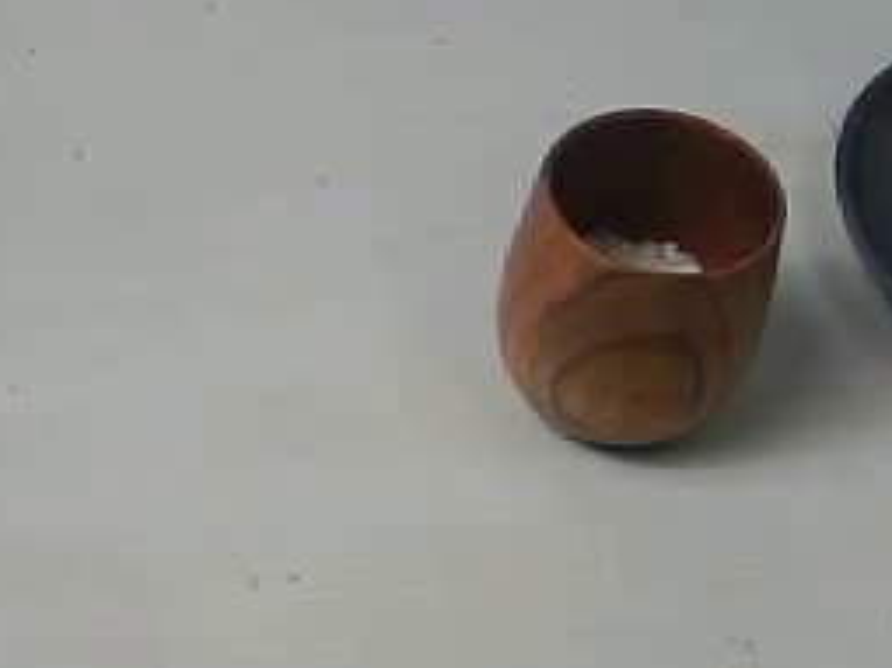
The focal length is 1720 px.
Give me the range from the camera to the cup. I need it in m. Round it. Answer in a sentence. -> The camera sees the cup at a depth of 0.46 m.
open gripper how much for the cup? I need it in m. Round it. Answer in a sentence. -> A grasp on the cup requires a jaw opening of about 0.07 m.
